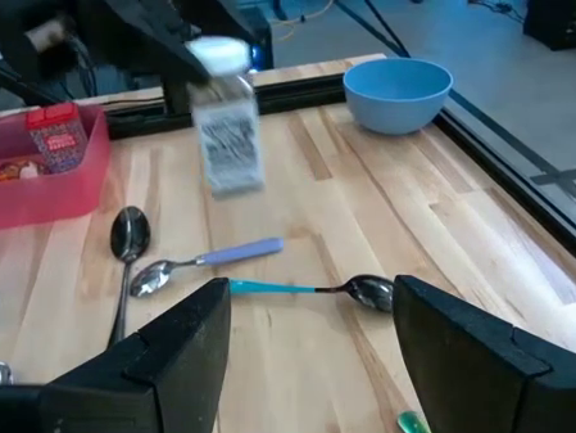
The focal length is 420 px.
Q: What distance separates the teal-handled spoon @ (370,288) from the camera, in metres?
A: Around 0.373 m.
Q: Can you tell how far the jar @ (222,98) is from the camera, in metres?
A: Close to 0.268 m.
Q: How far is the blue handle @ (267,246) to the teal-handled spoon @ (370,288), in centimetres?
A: Around 12.0 cm.
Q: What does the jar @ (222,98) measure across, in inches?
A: 1.7 in, roughly.
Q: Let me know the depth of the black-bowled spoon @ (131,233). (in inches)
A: About 17.8 in.
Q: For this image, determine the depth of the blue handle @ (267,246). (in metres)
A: About 0.439 m from the camera.
